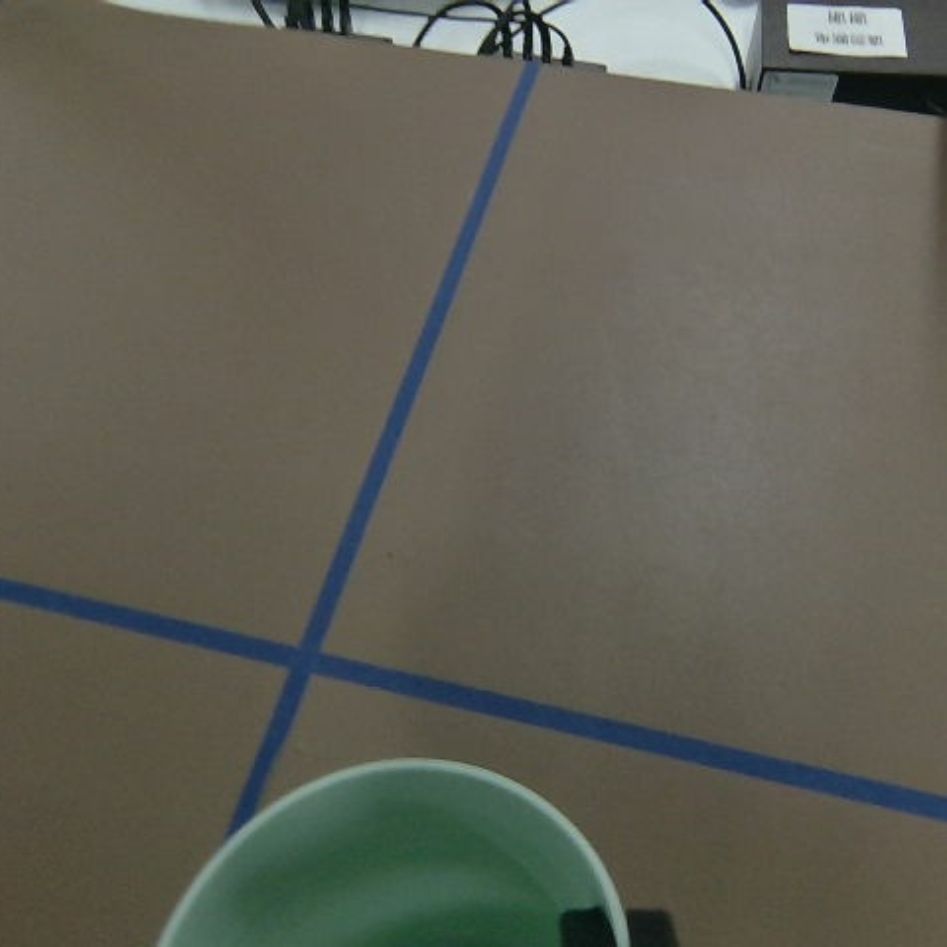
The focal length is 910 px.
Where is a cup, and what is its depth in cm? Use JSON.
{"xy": [395, 853], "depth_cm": 20.2}
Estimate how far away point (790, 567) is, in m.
0.402
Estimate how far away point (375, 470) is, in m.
0.416
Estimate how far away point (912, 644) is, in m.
0.390
